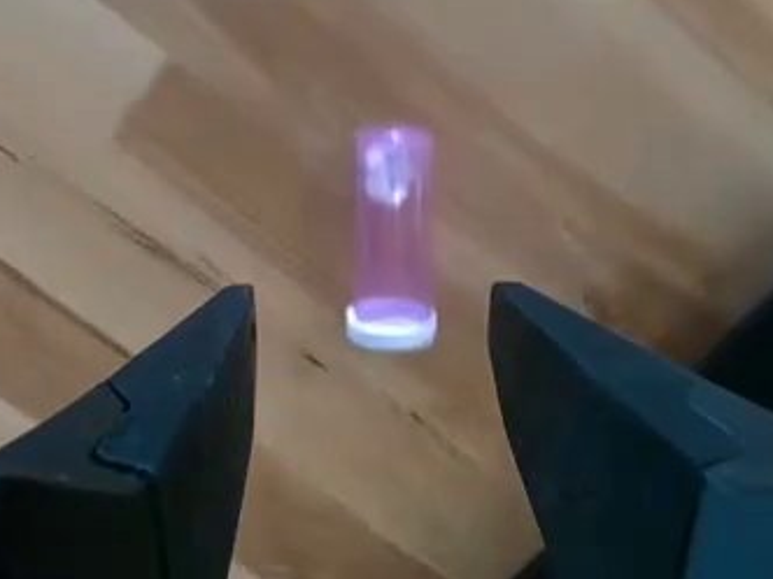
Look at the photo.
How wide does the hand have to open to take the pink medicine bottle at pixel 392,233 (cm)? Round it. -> 2
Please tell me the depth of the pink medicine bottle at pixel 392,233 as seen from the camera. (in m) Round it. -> 0.24
